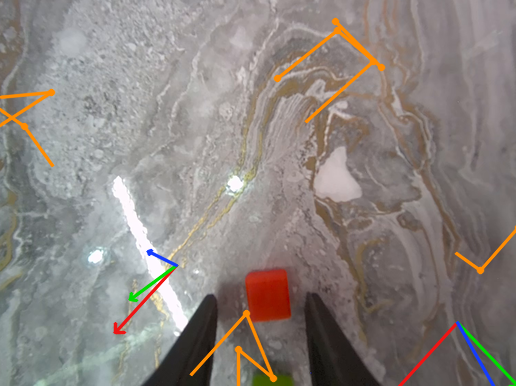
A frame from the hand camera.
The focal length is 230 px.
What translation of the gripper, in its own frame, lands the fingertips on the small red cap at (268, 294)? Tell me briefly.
Go 0.3 centimeters to the right, 0.8 centimeters up and 0.0 centimeters back.
